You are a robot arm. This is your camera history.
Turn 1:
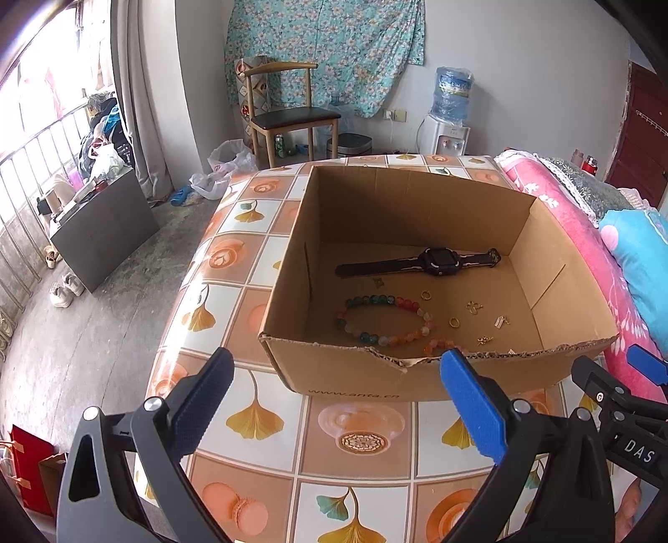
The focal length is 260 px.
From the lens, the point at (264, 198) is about sixteen inches away.
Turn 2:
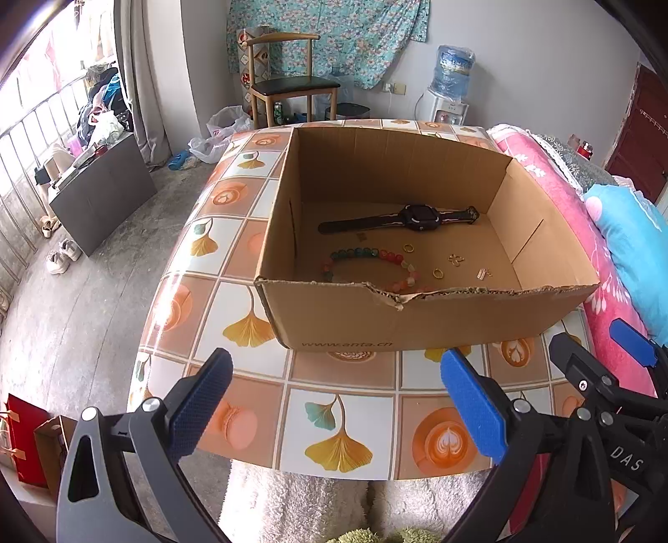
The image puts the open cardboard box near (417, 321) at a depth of seven inches.
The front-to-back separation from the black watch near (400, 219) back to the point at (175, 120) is twenty-eight inches.
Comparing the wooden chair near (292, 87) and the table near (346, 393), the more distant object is the wooden chair.
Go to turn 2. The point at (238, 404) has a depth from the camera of seven inches.
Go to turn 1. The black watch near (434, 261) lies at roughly twelve inches from the camera.
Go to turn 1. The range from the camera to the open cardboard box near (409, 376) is six inches.
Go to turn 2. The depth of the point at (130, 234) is thirty-five inches.
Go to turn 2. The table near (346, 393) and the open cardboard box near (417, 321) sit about three inches from each other.
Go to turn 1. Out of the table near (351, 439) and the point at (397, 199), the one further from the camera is the point at (397, 199).
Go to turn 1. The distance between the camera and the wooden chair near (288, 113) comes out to forty-two inches.
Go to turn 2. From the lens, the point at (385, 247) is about twelve inches away.
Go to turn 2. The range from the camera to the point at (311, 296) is six inches.
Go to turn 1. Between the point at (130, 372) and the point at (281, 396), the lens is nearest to the point at (281, 396).
